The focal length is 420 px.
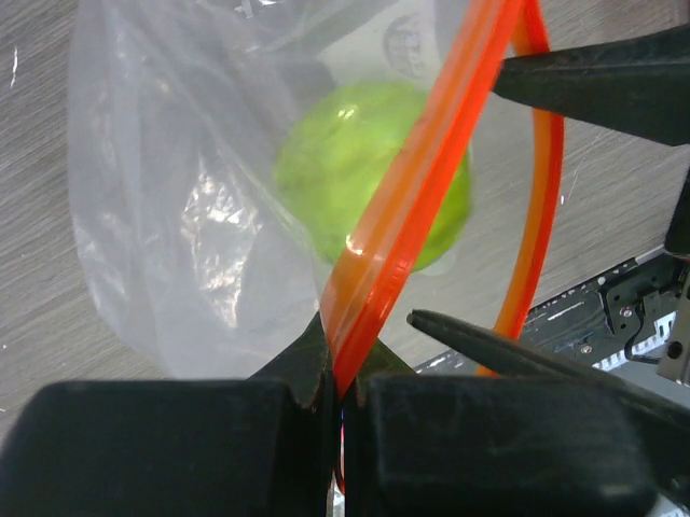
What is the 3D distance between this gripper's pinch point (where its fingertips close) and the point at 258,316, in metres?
0.235

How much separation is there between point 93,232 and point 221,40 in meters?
0.171

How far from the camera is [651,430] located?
94mm

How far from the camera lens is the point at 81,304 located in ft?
1.121

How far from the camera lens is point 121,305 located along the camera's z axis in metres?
0.348

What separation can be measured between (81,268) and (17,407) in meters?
0.158

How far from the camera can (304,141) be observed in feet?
1.014

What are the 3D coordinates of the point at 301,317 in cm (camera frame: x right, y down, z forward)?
(-3.9, 5.0, 37.4)

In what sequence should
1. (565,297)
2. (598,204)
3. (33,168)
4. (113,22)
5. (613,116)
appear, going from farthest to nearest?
(565,297), (598,204), (33,168), (113,22), (613,116)

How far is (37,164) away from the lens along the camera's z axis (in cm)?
29.3

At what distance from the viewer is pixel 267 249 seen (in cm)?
34.8

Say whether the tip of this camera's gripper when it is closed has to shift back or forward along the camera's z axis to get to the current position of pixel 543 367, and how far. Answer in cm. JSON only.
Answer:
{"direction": "back", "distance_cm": 3.6}

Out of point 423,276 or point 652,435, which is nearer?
point 652,435

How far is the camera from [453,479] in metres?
0.030

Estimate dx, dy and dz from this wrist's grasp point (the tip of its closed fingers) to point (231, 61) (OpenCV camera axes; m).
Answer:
(-0.076, -0.153, 0.138)

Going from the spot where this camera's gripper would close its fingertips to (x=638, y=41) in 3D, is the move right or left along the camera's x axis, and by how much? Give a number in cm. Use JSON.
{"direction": "right", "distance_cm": 7.7}

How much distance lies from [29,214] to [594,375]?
0.362m

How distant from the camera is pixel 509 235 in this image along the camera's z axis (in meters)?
0.377

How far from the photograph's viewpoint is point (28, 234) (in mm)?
312

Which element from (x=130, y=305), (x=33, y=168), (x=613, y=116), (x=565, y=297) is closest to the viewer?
(x=613, y=116)

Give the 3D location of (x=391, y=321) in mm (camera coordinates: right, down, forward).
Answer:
(44, 57, 397)

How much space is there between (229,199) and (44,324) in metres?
0.187

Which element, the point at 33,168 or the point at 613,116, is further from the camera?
the point at 33,168

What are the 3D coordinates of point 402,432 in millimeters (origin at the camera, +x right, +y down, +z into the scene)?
(4, 13, 32)

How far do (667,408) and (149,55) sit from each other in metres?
0.320

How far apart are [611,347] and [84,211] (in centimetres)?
52.2
